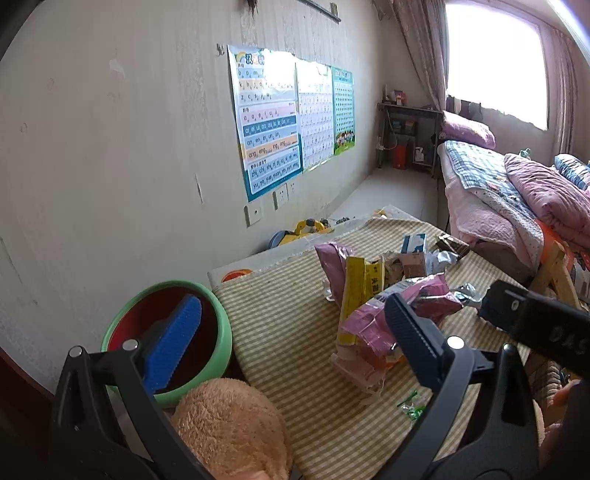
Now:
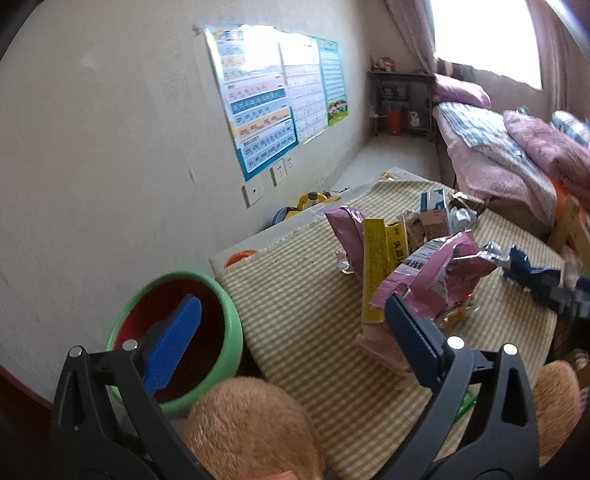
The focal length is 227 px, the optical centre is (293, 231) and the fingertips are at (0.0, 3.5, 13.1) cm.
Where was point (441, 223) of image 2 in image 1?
[419, 265]
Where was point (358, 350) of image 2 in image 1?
[331, 368]
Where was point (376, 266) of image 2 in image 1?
[353, 297]
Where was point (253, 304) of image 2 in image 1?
[244, 317]
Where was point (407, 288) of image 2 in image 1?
[373, 318]
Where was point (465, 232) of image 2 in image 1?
[437, 275]
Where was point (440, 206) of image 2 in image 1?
[419, 250]
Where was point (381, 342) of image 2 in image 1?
[352, 362]
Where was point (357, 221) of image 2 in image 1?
[342, 257]
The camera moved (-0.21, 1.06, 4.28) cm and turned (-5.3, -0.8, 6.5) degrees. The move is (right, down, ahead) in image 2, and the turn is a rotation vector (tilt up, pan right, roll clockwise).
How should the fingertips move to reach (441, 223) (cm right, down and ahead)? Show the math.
Same point in image 1: (419, 265)
Lens distortion: too large to triangulate
Depth by eye: about 24.6 cm
Right of the camera: about 19.0 cm
Down from the camera: about -1.1 cm
From the fingertips = (right, down, depth) - fingertips = (19.0, -1.1, 24.6) - (0.0, 3.5, 13.1) = (19.0, -4.6, 11.5) cm
Between the fingers? no
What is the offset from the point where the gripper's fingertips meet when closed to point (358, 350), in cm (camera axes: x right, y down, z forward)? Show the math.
Same point in image 1: (331, 368)
Lens distortion: too large to triangulate
Depth by eye: about 23.2 cm
Right of the camera: about 7.6 cm
Down from the camera: about 13.9 cm
From the fingertips = (right, down, depth) - fingertips = (7.6, 13.9, 23.2) - (0.0, 3.5, 13.1) = (7.6, 10.4, 10.1) cm
Between the fingers? no
